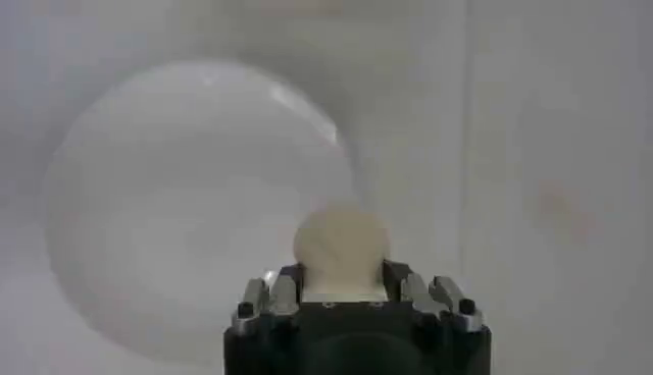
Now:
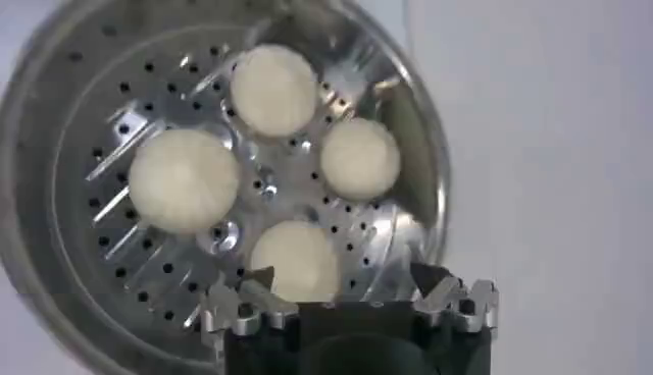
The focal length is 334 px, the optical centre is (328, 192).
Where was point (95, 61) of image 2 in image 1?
out of view
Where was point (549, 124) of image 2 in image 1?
out of view
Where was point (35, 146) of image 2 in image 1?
out of view
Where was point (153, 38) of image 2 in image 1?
out of view
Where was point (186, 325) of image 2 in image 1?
out of view
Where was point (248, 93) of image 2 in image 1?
out of view
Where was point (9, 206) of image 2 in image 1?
out of view
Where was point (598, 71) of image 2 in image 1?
out of view
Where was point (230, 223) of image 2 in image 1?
out of view
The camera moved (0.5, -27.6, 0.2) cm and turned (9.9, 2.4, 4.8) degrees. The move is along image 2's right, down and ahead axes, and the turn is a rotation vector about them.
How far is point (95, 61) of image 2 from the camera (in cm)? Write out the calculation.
Match in image 1: out of view, so can't triangulate
Estimated depth ≈ 23.1 cm
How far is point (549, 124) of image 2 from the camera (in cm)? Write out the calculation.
Match in image 1: out of view, so can't triangulate
Estimated depth ≈ 48.4 cm
